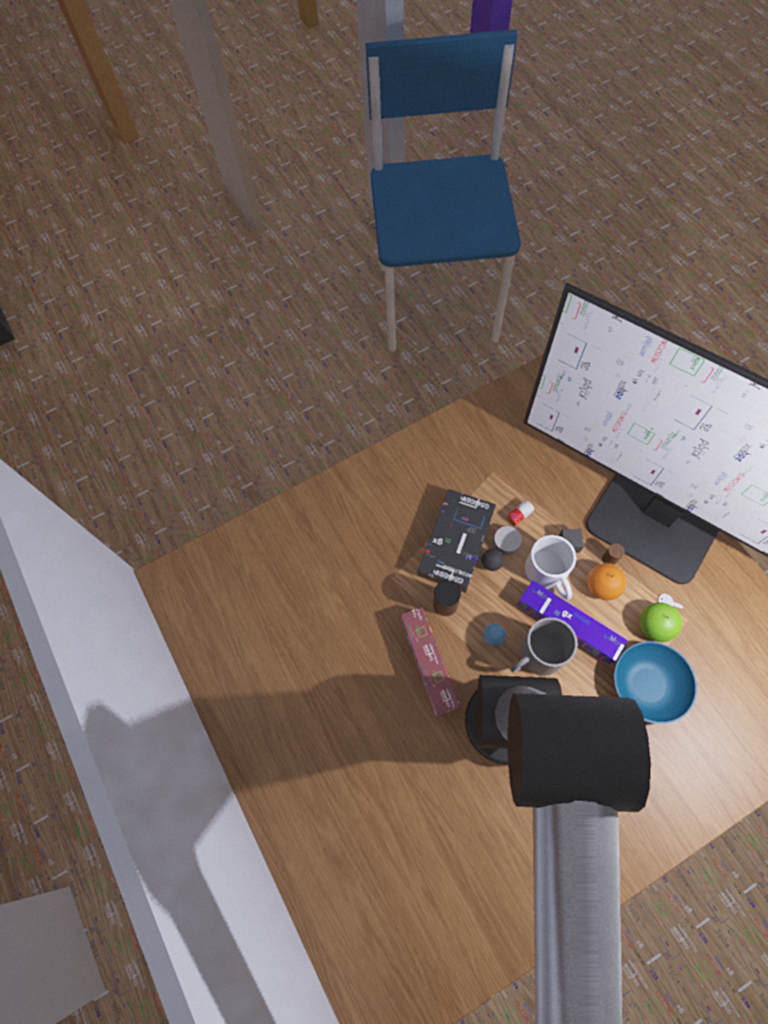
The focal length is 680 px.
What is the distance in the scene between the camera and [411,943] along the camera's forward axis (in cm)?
106.5

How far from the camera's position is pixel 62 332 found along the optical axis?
2577mm

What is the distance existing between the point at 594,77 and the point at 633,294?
1.210 m

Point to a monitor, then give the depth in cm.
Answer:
(656,433), 108.5 cm

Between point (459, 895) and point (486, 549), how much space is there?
59.2 cm

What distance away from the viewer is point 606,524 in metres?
1.313

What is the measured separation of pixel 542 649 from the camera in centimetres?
123.0

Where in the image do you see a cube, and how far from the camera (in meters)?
[573,538], 1.276 meters

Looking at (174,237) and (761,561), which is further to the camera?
(174,237)

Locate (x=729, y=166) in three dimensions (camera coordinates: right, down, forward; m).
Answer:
(1.420, -1.420, 2.788)

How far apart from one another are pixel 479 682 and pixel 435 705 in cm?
12.9

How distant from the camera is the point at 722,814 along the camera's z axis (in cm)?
112.1

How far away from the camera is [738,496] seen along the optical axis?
1090 mm

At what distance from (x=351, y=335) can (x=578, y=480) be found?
4.604 ft

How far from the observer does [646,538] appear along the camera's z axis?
1300mm

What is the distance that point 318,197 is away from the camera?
9.185 ft

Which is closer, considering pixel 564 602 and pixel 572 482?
pixel 564 602

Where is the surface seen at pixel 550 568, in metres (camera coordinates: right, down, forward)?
(0.316, 0.107, 1.289)

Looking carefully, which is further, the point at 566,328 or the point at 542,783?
the point at 566,328
